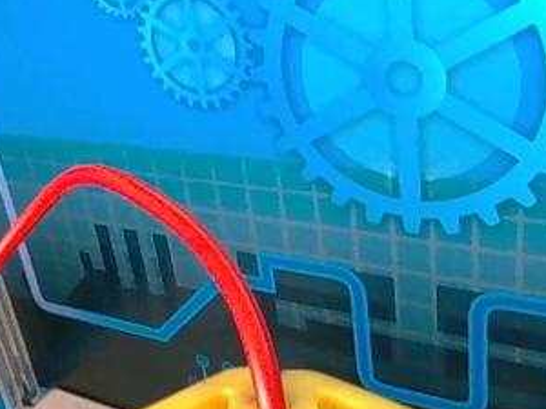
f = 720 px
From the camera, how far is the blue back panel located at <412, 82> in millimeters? Seen from the camera, the blue back panel located at <412, 82> lies at a depth of 579 millimetres.
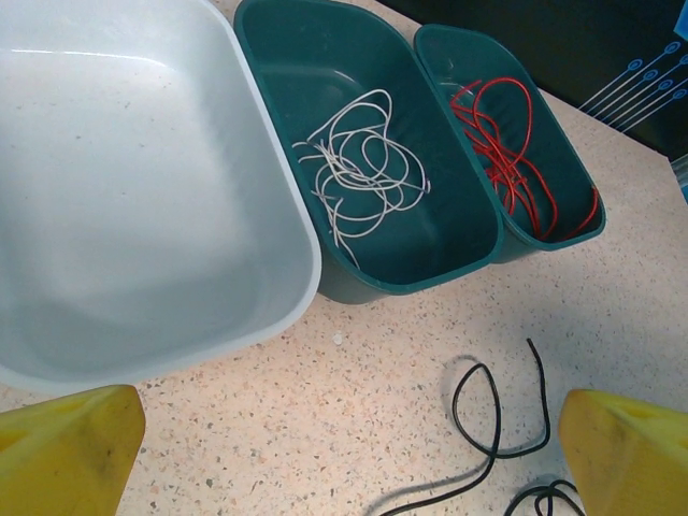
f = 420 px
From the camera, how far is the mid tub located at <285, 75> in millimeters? Seen from the camera, the mid tub located at <285, 75> lies at a depth of 366 millimetres.
